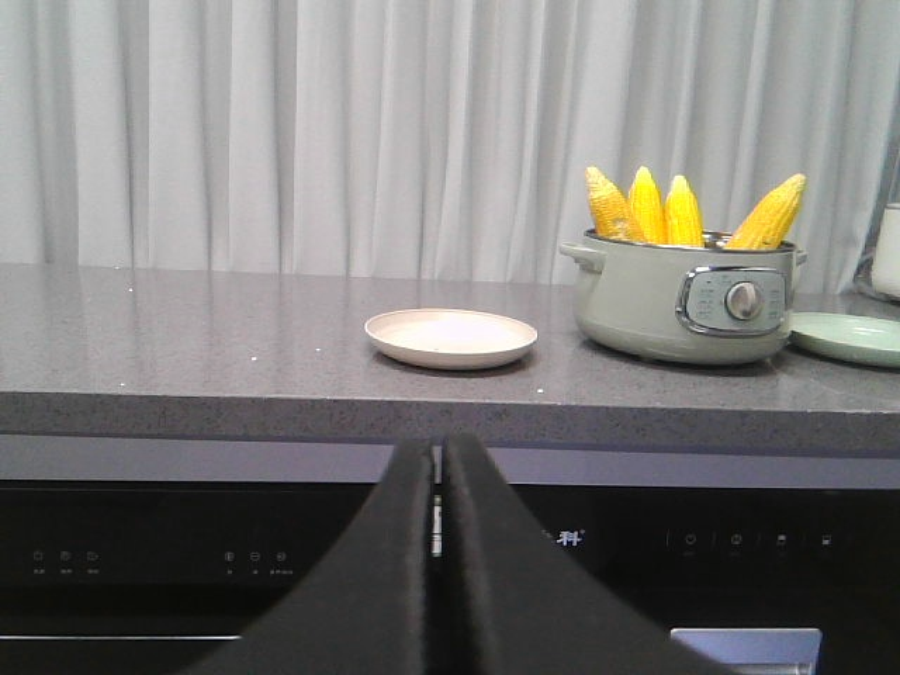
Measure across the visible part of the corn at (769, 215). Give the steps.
Real span ≈ 4.5 cm
Endpoints: (756, 205), (788, 230)
Span in pixels = √((788 − 756)² + (230 − 205)²) = 41 px
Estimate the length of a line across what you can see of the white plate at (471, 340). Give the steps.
Real span ≈ 18.4 cm
Endpoints: (367, 334), (532, 344)
Span in pixels = √((532 − 367)² + (344 − 334)²) = 165 px
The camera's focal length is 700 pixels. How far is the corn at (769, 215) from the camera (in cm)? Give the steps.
Depth = focal length × real span / span in pixels = 700 × 4.5 / 41 = 76.8 cm
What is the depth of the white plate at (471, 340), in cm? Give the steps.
Depth = focal length × real span / span in pixels = 700 × 18.4 / 165 = 78.1 cm
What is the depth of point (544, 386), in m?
0.69
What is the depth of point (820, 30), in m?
1.19
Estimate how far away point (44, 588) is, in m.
0.65
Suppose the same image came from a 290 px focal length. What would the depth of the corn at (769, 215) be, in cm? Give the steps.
Depth = focal length × real span / span in pixels = 290 × 4.5 / 41 = 31.8 cm
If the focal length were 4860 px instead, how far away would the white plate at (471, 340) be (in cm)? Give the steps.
Depth = focal length × real span / span in pixels = 4860 × 18.4 / 165 = 542.0 cm
